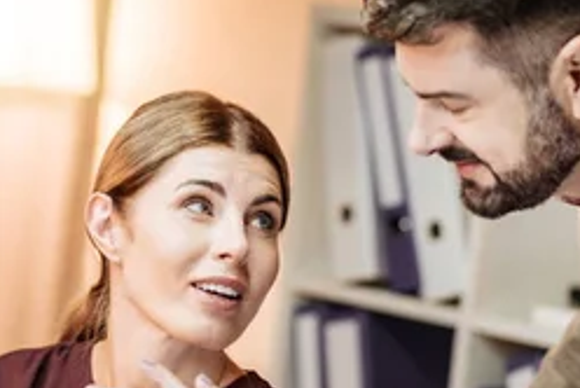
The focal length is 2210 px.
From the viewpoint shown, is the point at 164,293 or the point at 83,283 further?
the point at 83,283

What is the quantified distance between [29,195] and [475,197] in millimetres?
2620

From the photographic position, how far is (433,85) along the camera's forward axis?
1806 millimetres

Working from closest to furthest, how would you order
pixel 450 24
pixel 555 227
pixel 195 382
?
pixel 450 24
pixel 195 382
pixel 555 227

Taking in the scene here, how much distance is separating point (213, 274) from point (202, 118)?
0.59 ft

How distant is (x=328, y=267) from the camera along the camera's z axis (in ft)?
11.9

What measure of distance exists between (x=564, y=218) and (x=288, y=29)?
3.53 feet

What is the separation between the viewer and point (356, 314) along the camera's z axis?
351 centimetres

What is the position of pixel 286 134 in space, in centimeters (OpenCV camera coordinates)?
(-1, -11, 413)

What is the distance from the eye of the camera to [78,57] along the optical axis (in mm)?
4353

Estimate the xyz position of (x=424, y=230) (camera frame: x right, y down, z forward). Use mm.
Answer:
(206, 56, 3386)

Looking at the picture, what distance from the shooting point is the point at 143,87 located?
14.6 ft

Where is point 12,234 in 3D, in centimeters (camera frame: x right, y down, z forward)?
(-55, 8, 435)

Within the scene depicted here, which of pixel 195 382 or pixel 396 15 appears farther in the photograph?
pixel 195 382

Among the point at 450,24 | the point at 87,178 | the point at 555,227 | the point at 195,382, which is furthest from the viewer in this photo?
the point at 87,178

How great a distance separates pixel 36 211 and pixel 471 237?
1367mm

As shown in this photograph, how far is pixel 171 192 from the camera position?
2185mm

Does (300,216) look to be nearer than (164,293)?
No

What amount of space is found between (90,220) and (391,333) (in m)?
1.36

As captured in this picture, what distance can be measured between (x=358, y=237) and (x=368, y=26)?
1629 mm

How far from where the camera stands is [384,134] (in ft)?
11.1

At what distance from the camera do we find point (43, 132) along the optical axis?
4.36 metres

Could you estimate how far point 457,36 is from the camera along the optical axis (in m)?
1.79
